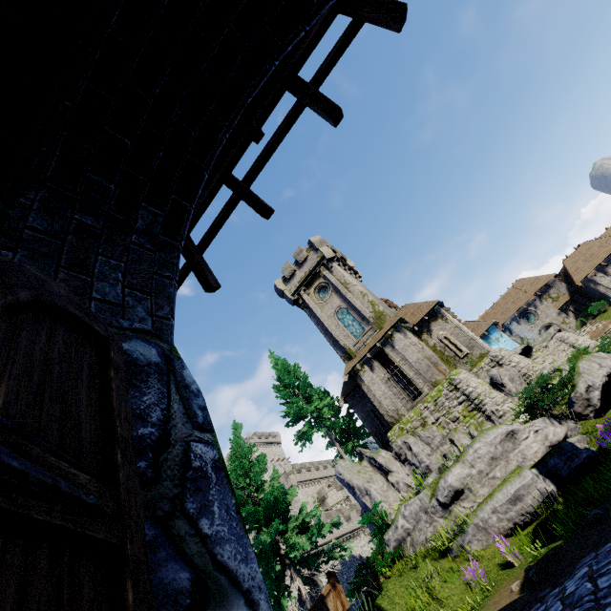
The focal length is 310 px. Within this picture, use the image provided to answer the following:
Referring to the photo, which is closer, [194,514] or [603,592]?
[194,514]

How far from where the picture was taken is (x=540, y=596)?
16.6 ft

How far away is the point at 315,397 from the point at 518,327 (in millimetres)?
27589

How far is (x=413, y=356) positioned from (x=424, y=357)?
2.47ft

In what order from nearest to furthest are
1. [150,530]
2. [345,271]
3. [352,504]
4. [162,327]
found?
[150,530], [162,327], [345,271], [352,504]

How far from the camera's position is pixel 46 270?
1.58m

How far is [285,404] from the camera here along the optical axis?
85.7 ft

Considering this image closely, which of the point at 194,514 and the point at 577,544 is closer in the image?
the point at 194,514

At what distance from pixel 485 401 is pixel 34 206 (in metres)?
22.1

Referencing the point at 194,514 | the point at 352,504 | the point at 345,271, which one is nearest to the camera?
the point at 194,514

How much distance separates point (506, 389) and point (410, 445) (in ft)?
22.1

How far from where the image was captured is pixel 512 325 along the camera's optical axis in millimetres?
38094

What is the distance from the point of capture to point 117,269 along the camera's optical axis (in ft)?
6.27

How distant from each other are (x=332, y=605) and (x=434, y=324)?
2013 centimetres

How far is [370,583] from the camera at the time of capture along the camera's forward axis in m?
9.95

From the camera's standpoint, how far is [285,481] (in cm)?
5825

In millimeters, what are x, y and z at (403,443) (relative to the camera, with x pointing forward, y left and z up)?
(20172, -6461, -9109)

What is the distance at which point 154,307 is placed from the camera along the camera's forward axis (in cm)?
197

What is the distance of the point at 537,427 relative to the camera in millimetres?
10578

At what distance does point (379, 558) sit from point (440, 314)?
20.3 metres

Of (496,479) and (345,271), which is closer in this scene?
(496,479)

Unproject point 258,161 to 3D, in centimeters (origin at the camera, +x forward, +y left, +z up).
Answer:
(379, 59, 178)

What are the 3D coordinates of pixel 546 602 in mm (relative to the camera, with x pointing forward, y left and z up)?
(4508, -3557, -4388)
